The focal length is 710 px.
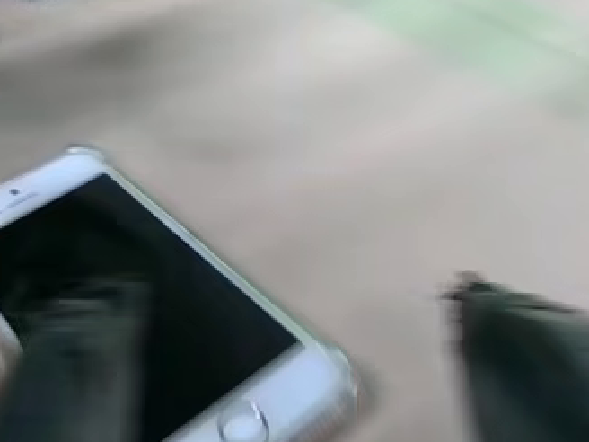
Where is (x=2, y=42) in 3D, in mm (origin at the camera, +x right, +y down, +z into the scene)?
(-116, -71, 274)

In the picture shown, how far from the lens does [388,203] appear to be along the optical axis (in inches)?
7.78

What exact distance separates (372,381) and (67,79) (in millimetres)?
162

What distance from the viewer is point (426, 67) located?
9.80 inches

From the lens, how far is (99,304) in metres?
0.092

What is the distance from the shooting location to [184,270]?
18.1cm

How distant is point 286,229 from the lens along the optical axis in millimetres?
192

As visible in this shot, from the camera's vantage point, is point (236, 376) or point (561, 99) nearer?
point (236, 376)

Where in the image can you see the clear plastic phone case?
(325, 403)

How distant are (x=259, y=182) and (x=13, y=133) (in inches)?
3.44

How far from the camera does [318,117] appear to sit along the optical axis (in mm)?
229

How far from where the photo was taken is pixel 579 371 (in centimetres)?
7.5

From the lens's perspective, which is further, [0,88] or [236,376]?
[0,88]

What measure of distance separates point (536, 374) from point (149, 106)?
18.4 centimetres

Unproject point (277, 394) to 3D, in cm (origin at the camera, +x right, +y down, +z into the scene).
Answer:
(-0.4, 3.8, 15.3)

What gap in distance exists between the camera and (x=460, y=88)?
0.239 m

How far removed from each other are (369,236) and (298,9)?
0.129 meters

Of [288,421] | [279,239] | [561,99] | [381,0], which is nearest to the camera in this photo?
[288,421]
